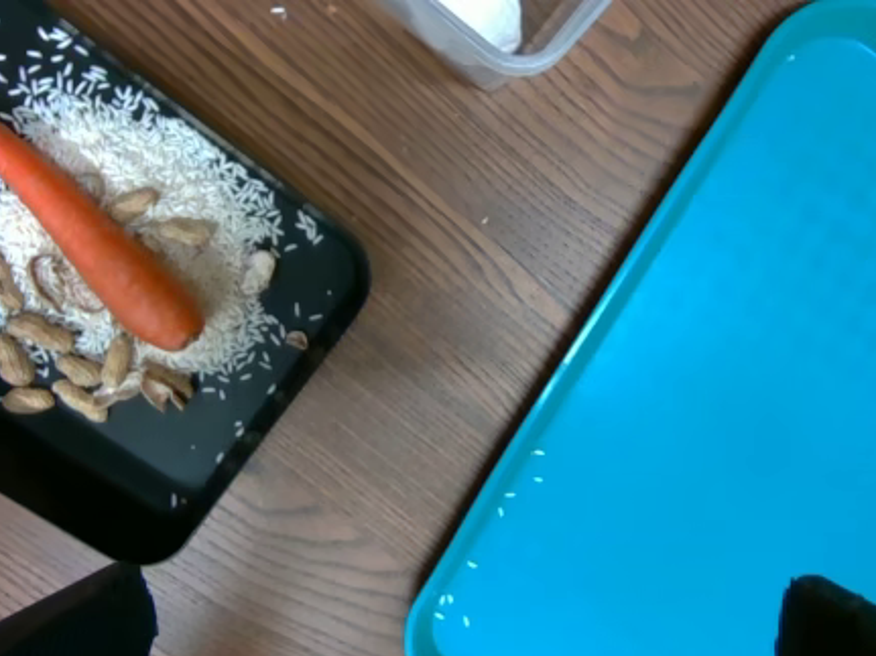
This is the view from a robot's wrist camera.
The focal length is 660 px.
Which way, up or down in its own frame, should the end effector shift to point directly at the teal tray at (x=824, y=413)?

down

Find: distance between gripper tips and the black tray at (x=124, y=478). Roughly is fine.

290 millimeters

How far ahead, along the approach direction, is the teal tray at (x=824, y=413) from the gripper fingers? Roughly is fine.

236 millimeters

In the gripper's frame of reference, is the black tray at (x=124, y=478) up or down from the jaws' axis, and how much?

down 122 millimeters

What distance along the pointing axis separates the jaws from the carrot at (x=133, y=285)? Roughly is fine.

193 millimeters

